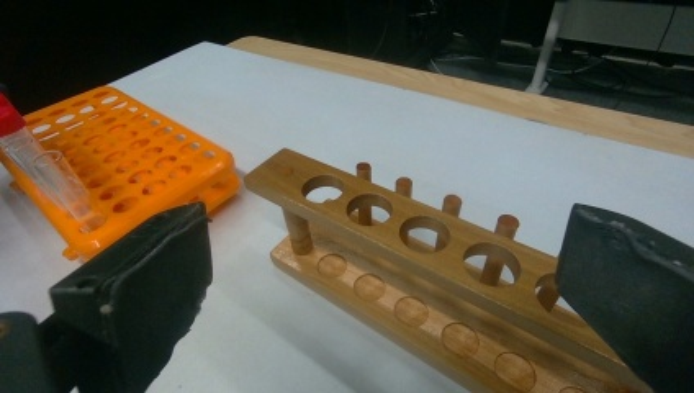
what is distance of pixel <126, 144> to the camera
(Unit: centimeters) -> Approximately 30.8 cm.
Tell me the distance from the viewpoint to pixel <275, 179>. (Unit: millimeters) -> It's about 198 mm away.
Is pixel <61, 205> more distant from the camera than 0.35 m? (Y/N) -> N
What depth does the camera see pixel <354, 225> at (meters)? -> About 0.168 m.
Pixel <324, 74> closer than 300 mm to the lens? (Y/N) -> N
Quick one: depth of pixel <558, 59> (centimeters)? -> 181.7 cm.
